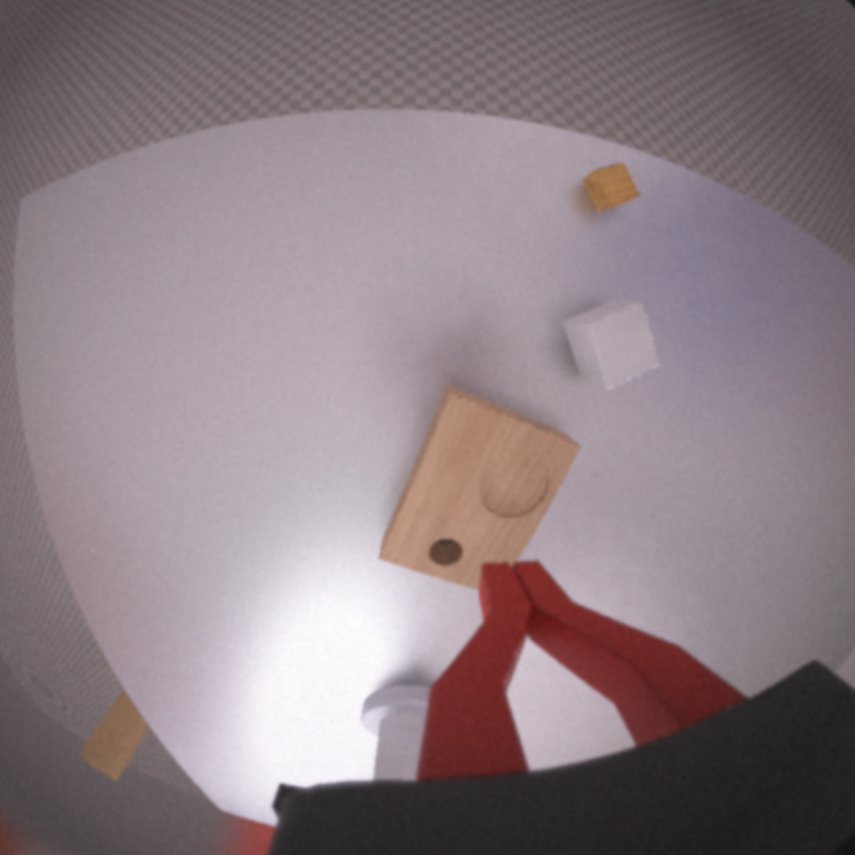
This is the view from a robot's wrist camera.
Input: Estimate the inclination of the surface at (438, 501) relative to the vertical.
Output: 90°
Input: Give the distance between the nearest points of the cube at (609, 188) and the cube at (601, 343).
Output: 54 millimetres
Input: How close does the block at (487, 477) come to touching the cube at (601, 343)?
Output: 34 millimetres
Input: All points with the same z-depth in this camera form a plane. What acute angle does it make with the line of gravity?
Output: 74°
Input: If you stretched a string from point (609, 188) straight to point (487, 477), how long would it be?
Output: 177 millimetres
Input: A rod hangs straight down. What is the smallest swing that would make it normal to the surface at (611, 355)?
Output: 1°
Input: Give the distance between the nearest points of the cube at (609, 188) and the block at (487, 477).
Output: 132 millimetres
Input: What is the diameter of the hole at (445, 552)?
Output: 20 millimetres
